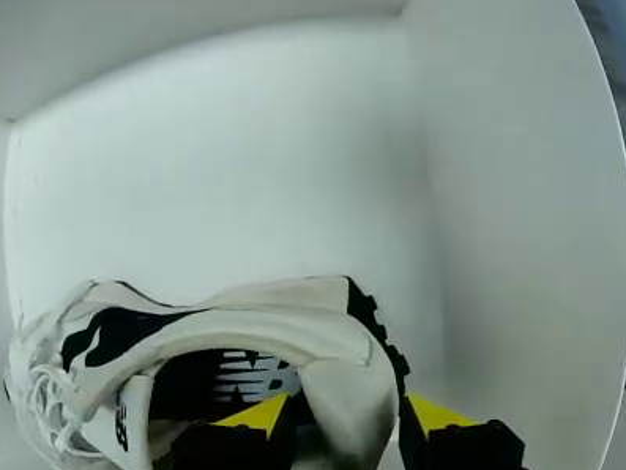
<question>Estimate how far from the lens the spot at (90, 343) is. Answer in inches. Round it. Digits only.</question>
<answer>6</answer>
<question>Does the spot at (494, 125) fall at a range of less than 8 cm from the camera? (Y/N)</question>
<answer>N</answer>
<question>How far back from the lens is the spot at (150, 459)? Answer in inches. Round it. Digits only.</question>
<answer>4</answer>
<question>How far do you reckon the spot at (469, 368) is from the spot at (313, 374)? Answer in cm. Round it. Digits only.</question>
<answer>10</answer>
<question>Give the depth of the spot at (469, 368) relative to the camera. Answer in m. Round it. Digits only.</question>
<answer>0.15</answer>
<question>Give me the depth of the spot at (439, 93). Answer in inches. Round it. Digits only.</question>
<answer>6</answer>
